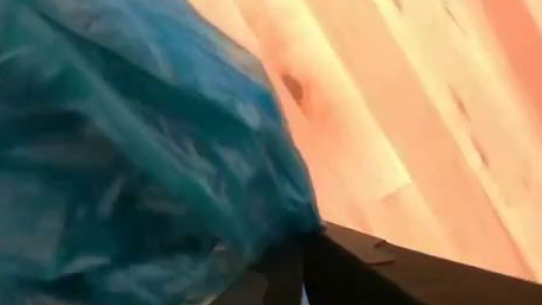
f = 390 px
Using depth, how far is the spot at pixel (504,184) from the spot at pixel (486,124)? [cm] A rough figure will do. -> 5 cm
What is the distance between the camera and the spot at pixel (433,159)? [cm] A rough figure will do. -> 30 cm
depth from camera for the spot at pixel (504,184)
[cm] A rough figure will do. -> 30 cm
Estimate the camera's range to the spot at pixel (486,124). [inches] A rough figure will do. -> 12 in
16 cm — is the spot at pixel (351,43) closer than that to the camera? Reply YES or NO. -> NO
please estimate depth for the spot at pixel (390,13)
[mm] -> 288 mm
